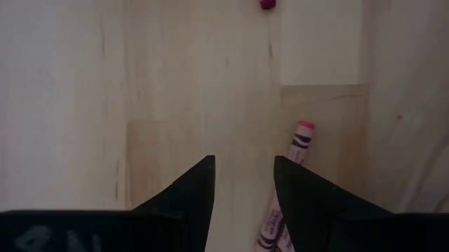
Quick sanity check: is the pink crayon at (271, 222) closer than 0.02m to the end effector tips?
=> No
